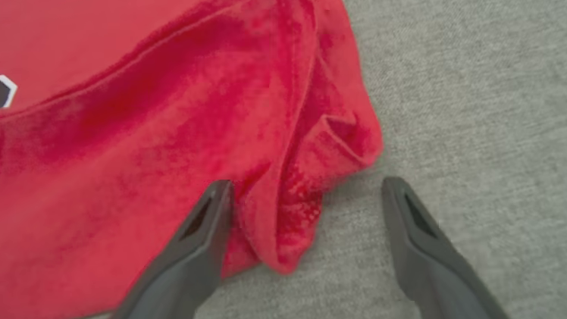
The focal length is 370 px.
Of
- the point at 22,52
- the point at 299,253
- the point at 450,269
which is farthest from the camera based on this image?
the point at 22,52

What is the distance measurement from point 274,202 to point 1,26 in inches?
7.74

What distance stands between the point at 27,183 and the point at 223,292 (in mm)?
81

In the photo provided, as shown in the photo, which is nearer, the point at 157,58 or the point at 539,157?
the point at 539,157

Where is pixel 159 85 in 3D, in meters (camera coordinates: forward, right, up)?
(0.123, -0.040, 0.024)

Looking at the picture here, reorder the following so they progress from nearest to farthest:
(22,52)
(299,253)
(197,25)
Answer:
(299,253)
(197,25)
(22,52)

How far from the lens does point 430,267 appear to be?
0.075m

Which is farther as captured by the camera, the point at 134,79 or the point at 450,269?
the point at 134,79

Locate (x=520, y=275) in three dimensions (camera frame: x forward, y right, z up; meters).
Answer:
(0.088, 0.057, -0.028)

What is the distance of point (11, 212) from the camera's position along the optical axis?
12.5 cm

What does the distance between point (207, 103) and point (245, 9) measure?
3.1cm

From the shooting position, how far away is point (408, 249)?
81mm

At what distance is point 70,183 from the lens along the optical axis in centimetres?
12.0

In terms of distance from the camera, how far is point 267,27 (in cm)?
11.8

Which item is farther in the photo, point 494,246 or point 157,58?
point 157,58

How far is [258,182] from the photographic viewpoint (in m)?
0.101

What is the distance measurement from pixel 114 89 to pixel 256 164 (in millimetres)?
54

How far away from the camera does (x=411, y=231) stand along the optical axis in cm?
8.4

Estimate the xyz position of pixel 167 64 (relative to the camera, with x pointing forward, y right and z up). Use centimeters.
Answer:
(12.1, -3.7, 3.0)

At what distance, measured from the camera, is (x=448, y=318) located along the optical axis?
0.066 meters

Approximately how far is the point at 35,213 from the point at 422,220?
114 mm

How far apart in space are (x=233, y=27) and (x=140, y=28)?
0.206ft

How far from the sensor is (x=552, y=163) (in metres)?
0.097
